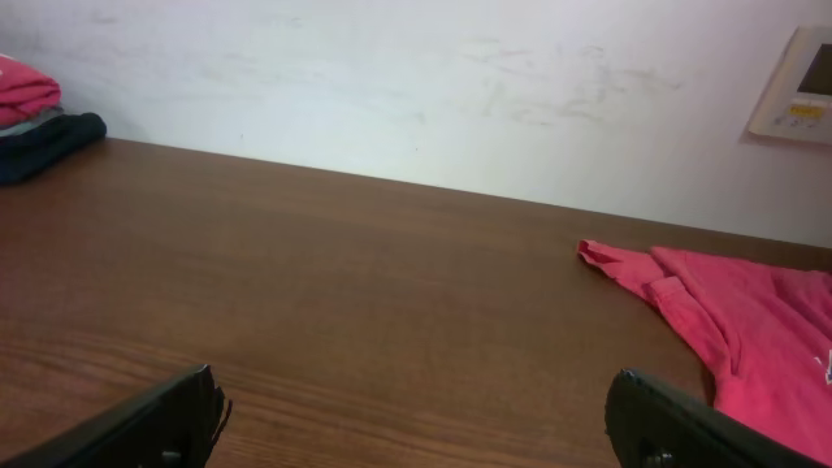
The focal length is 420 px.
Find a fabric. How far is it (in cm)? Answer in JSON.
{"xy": [33, 150], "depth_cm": 53.9}
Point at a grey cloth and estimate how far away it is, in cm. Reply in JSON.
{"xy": [47, 115], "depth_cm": 57.8}
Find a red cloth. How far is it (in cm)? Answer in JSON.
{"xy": [746, 310], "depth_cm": 41.1}
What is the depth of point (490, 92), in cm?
55.2
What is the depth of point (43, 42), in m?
0.608
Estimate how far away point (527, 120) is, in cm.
56.2
